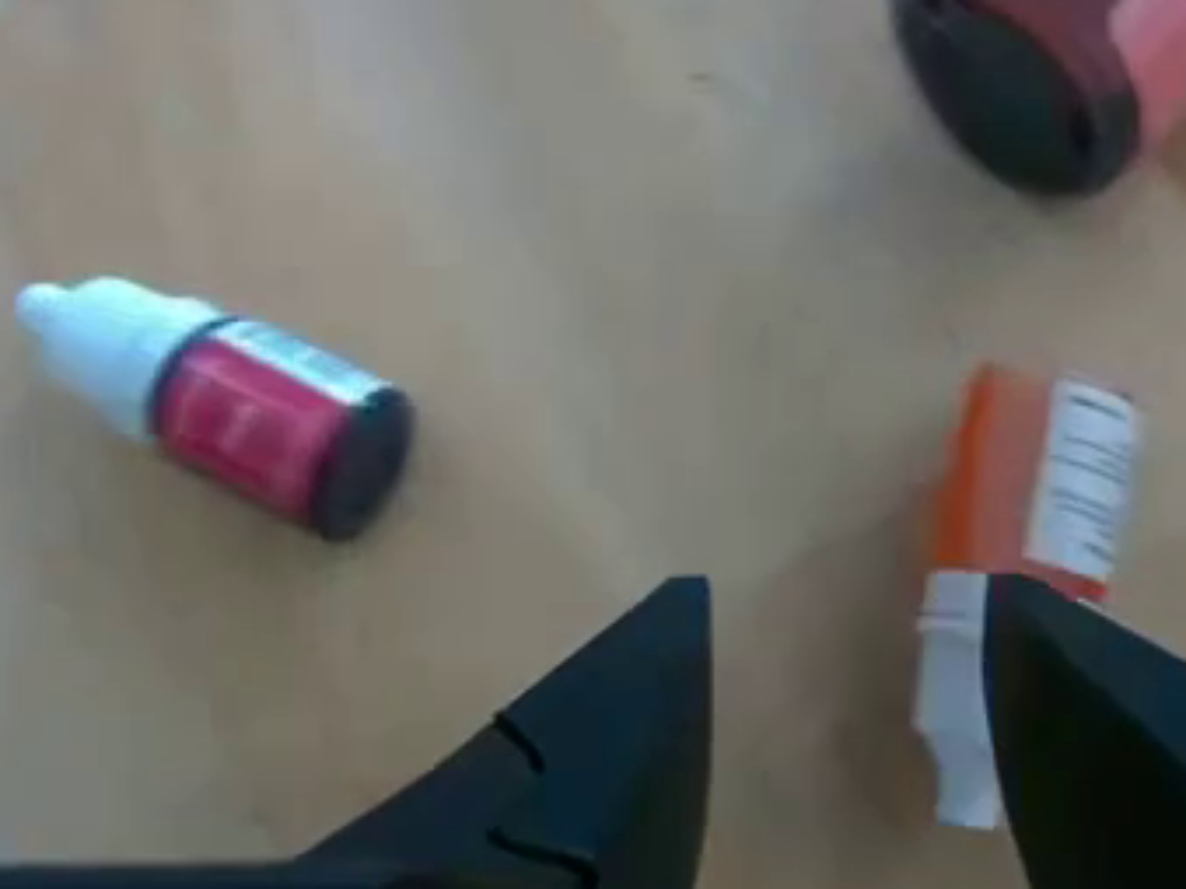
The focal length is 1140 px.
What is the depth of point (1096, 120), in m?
0.118
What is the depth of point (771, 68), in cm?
15.0
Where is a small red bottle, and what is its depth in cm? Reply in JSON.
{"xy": [197, 379], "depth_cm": 12.4}
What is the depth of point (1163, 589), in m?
0.130
